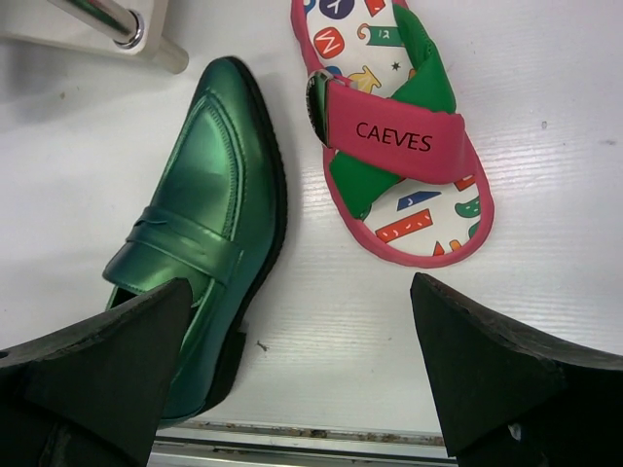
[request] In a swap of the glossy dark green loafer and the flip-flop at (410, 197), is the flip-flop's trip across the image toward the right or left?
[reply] left
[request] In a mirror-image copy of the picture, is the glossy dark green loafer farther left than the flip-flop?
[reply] no
